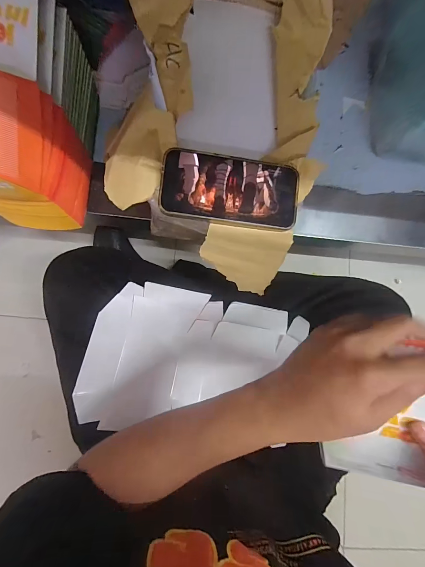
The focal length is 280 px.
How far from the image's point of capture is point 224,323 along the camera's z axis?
1.533ft

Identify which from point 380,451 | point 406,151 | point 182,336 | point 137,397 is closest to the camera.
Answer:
point 380,451

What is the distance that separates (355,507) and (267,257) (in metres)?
0.56

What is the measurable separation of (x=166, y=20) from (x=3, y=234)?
19.17 inches

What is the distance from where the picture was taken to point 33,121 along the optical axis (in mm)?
282

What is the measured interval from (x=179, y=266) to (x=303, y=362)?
1.250ft

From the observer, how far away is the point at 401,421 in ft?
0.78

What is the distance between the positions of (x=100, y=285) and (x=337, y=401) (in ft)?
1.04

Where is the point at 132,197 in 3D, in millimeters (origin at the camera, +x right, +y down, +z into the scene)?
(-93, -99, 327)

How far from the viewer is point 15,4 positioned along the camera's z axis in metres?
0.27

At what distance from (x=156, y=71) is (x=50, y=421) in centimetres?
61.5

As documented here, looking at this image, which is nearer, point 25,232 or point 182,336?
point 182,336

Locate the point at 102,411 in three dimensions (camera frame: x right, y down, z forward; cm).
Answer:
(-14.2, 16.5, 36.2)

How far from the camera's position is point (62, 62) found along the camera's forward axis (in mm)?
325

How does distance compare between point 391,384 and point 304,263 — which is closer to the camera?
point 391,384

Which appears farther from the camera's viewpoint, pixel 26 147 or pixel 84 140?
pixel 84 140

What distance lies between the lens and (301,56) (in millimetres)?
364

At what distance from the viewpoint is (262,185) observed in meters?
0.33

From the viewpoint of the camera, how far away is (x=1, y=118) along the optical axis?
25.5cm

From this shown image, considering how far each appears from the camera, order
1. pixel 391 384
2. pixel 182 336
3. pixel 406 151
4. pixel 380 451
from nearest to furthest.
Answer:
1. pixel 391 384
2. pixel 380 451
3. pixel 182 336
4. pixel 406 151

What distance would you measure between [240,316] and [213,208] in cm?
20.8

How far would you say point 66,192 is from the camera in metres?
0.35

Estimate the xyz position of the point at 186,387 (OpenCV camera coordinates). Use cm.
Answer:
(-4.0, 16.1, 43.6)
